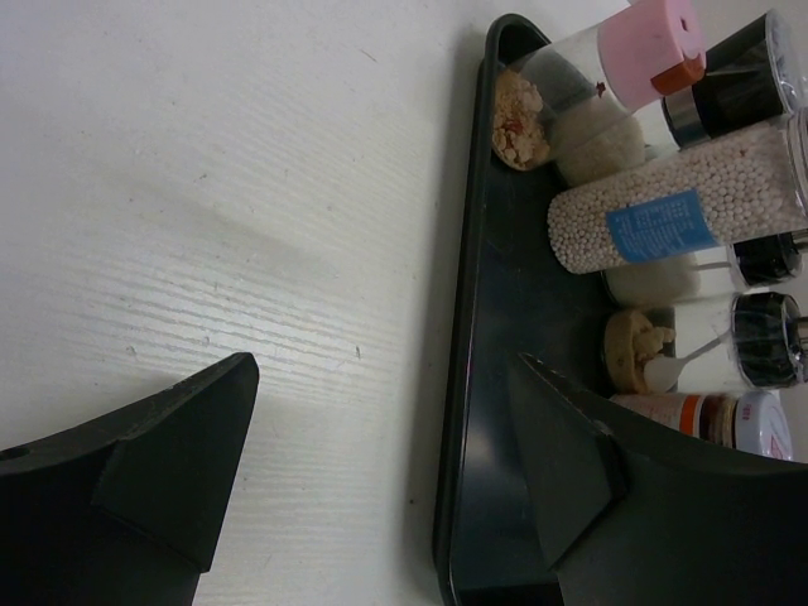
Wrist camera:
The separation between the fingertips and the bottle at pixel (557,97) measures 20.0 cm.
In the pointing direction, the distance still to close between the jaws and the black tray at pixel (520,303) is 11.0 cm.
The along-axis distance from the fingertips to the pink lid at pixel (652,49) works out to 15.6 cm.
Centering the tool tip on the pink lid at pixel (652,49) calls for a sideways translation of 12.5 cm to the right.
The black tray is positioned to the gripper's right.
